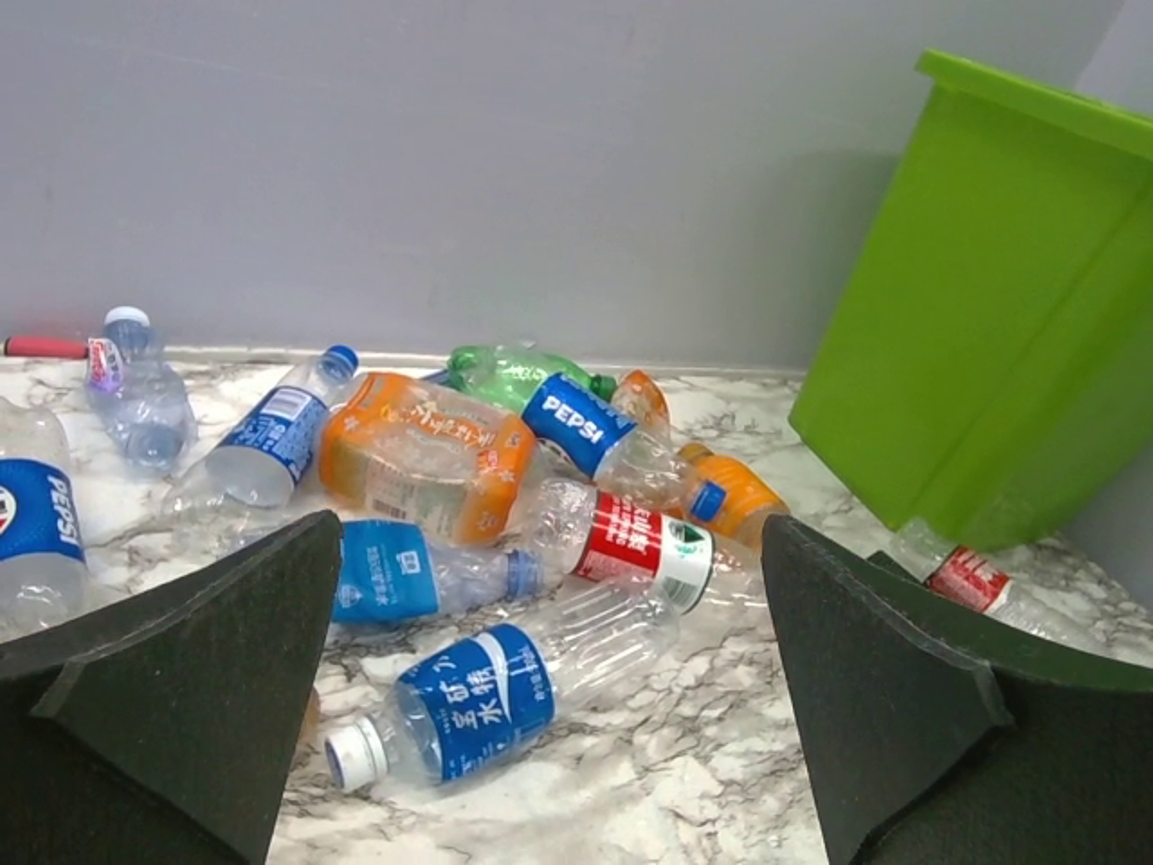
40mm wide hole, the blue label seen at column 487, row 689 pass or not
No.
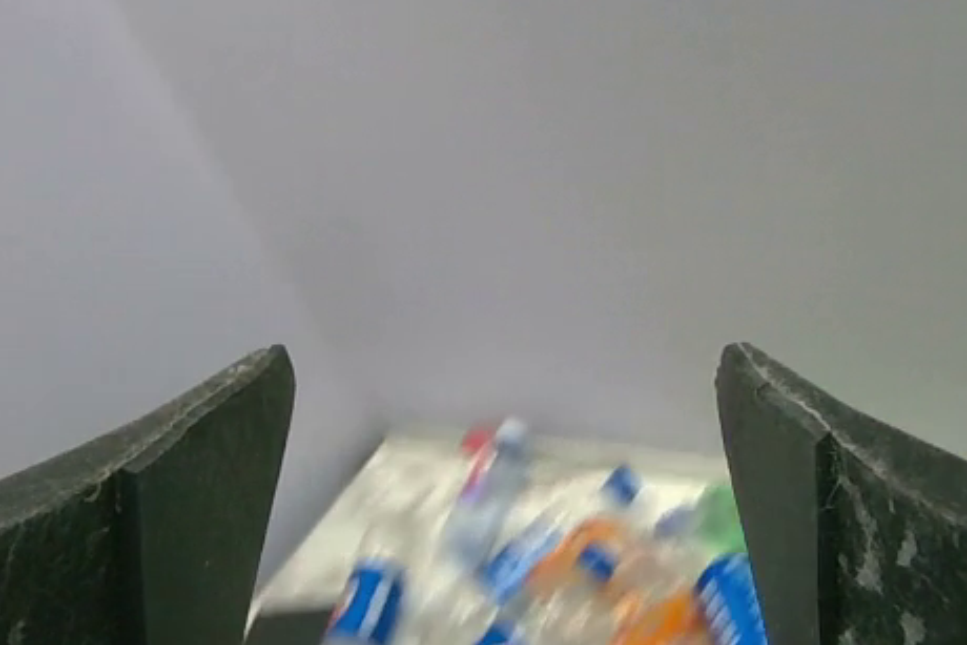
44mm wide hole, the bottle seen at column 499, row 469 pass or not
No.
